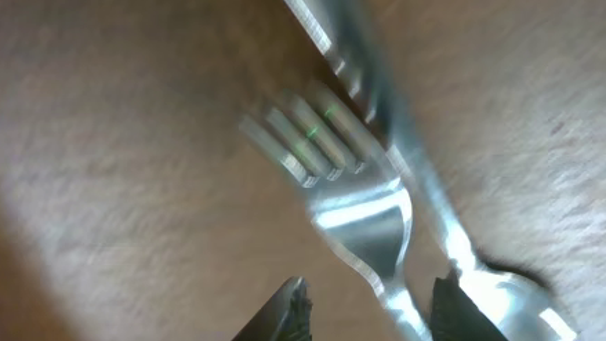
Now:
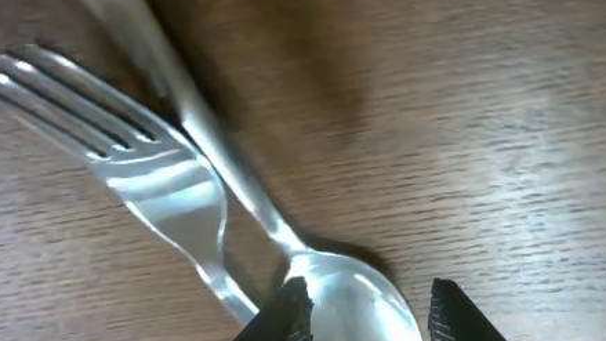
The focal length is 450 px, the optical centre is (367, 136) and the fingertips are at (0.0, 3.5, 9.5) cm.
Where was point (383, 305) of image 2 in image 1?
[548, 327]
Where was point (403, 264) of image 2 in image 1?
[567, 287]
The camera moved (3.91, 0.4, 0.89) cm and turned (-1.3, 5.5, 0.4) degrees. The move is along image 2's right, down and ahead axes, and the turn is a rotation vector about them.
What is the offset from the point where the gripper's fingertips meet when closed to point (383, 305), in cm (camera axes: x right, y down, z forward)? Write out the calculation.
Match in image 1: (548, 327)
Lens distortion: small
With the camera's turn undone = (548, 327) rotated by (1.3, -5.5, -0.4) degrees = (499, 308)
Shift in x = 499 − 383 = 116 px
Pixels from centre = 499 − 367 = 132 px
Depth = (focal length × move right − pixels from centre × move ahead) / shift = (450 × 3.91 − 132 × 0.89) / 116 = (1759.5 − 117.48) / 116 = 1642.02 / 116 = 14.2 cm
Right of the camera = (x − centre x) × depth / focal length = (383 − 367) × 14.2 / 450 = 0.5 cm
Down from the camera = (y − centre y) × depth / focal length = (305 − 136) × 14.2 / 450 = 5.3 cm
From the fingertips = (right, down, depth) − fingertips = (0.5, 5.3, 14.2) − (0.0, 3.5, 9.5) = (0.5, 1.8, 4.7) cm
Is that point where the fingertips would close? no
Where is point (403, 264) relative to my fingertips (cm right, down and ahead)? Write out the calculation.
Match in image 1: (567, 287)
Lens distortion: small
With the camera's turn undone = (567, 287) rotated by (1.3, -5.5, -0.4) degrees = (517, 269)
Shift in x = 517 − 403 = 114 px
Pixels from centre = 517 − 367 = 150 px
Depth = (focal length × move right − pixels from centre × move ahead) / shift = (450 × 3.91 − 150 × 0.89) / 114 = (1759.5 − 133.5) / 114 = 1626 / 114 = 14.3 cm
Right of the camera = (x − centre x) × depth / focal length = (403 − 367) × 14.3 / 450 = 1.1 cm
Down from the camera = (y − centre y) × depth / focal length = (264 − 136) × 14.3 / 450 = 4.1 cm
From the fingertips = (right, down, depth) − fingertips = (1.1, 4.1, 14.3) − (0.0, 3.5, 9.5) = (1.1, 0.6, 4.8) cm
Is that point where the fingertips would close? no
